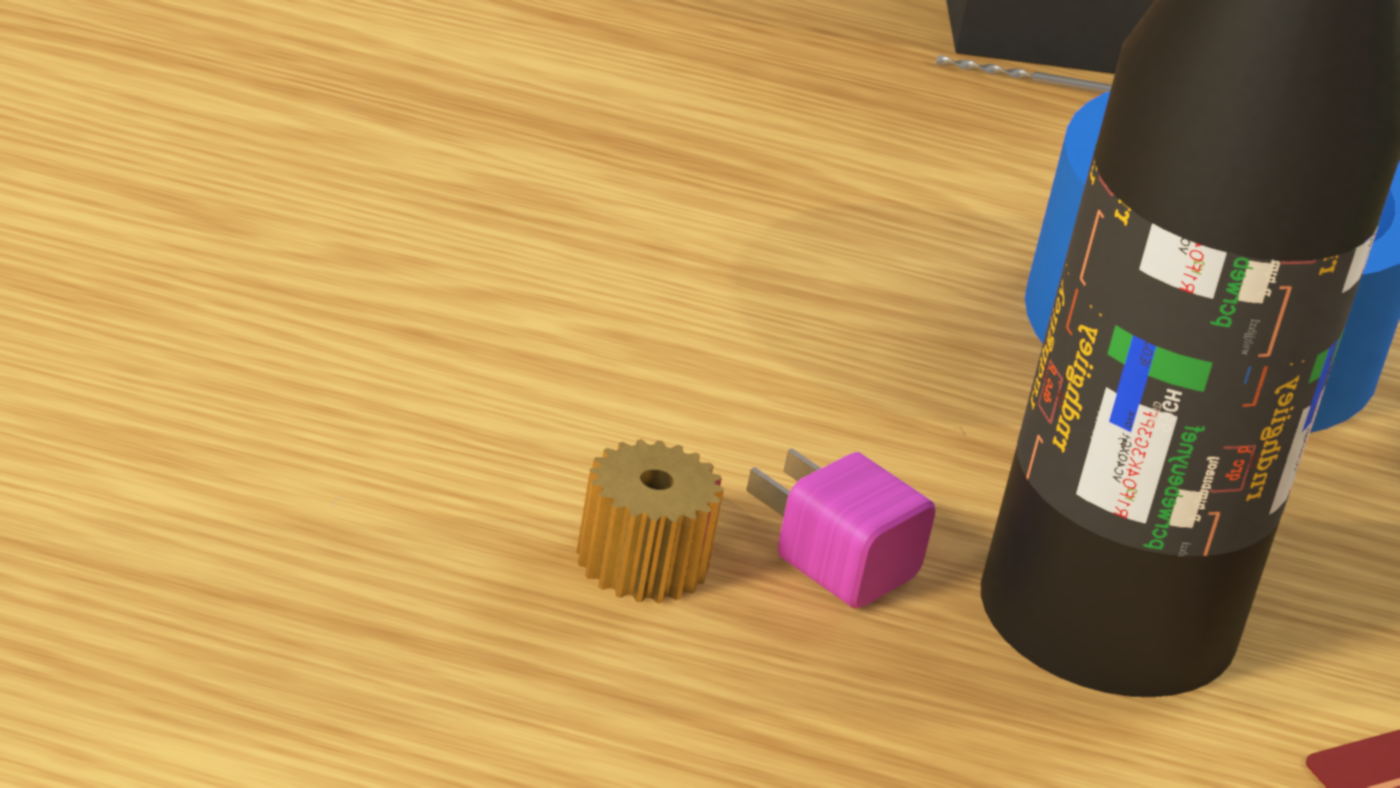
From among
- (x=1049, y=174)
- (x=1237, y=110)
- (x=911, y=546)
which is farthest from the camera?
(x=1049, y=174)

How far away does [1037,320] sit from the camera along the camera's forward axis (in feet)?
2.55

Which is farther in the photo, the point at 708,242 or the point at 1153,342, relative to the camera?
the point at 708,242

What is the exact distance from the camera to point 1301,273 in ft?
1.97

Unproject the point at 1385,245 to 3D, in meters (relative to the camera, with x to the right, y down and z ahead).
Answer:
(0.170, -0.037, 0.747)

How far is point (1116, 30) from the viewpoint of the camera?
89.5cm

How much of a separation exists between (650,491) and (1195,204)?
0.14 m

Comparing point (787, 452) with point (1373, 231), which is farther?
point (787, 452)

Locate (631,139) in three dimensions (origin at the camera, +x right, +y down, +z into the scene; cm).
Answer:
(-1.9, -7.0, 82.8)

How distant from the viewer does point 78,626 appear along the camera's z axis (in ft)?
2.06

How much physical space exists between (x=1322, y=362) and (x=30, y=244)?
31.8 centimetres

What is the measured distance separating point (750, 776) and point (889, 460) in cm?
12.3

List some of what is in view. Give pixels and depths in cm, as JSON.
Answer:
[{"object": "gear", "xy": [649, 520], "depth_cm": 65.1}]

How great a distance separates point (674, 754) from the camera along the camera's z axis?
62.4 cm

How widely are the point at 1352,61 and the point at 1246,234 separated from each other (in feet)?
0.13

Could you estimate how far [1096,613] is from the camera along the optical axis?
25.66 inches

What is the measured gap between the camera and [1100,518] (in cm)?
64.0

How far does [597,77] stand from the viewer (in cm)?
85.4
